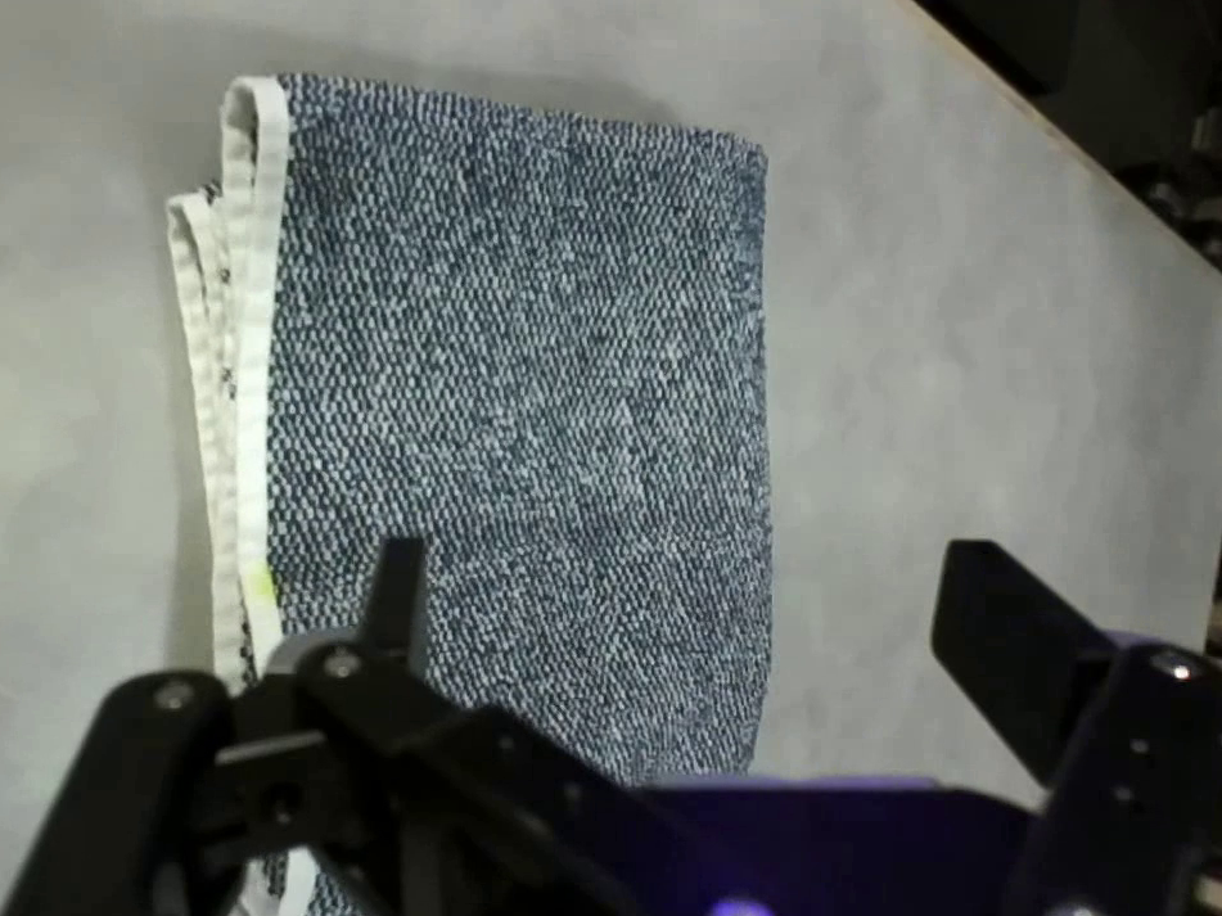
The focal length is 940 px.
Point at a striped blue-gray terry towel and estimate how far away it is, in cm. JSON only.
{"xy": [469, 283], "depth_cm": 26.8}
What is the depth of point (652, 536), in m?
0.320
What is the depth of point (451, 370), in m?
0.269
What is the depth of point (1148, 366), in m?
0.636
